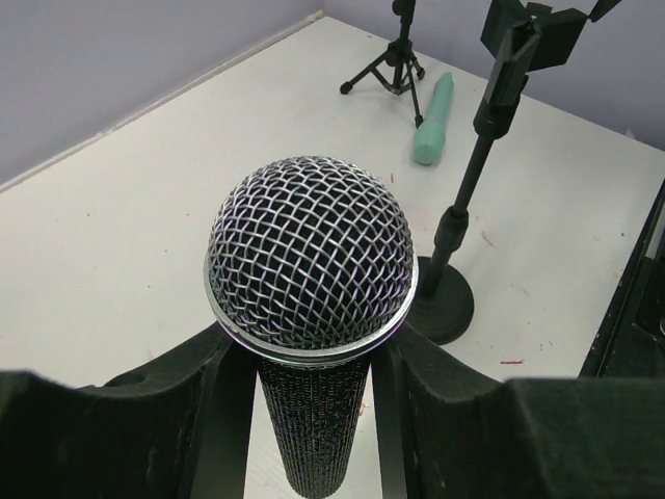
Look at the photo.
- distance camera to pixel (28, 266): 47.4 centimetres.
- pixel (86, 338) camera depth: 42.4 centimetres.
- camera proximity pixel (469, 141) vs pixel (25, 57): Pixel (25, 57).
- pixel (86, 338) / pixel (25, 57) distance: 36.8 centimetres.
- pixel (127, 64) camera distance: 61.4 centimetres.
